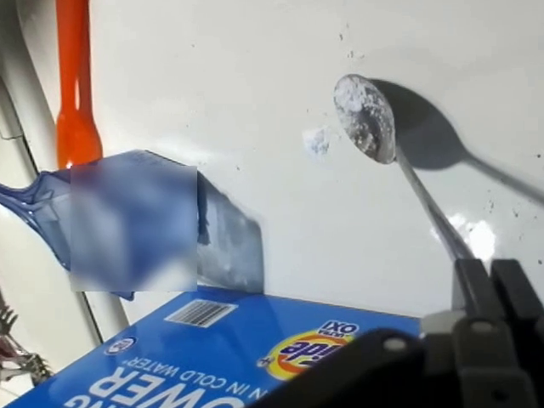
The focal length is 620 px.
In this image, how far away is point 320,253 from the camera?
0.36 meters

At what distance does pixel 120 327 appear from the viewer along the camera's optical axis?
548 millimetres

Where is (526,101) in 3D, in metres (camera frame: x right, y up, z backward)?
(0.105, 0.043, -0.246)

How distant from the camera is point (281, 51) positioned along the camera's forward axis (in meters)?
0.32

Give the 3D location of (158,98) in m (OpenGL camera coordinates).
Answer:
(-0.067, 0.064, -0.398)

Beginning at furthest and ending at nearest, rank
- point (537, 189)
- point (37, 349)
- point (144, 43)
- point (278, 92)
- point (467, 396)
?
point (37, 349) > point (144, 43) > point (278, 92) > point (537, 189) > point (467, 396)

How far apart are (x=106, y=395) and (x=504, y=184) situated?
22.3cm

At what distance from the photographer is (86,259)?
0.39 meters

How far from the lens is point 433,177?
29.1 centimetres

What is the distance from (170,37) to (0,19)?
6.34 inches

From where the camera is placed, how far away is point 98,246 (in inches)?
14.81

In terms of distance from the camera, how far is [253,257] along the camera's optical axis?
40.1cm

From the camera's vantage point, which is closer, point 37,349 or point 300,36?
point 300,36

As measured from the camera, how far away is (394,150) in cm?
28.6

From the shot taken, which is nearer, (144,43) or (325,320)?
(325,320)

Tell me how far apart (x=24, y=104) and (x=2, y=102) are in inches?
0.71

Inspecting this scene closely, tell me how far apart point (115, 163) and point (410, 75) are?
0.19m

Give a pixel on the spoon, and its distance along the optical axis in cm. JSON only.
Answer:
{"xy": [365, 119], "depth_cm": 28.3}
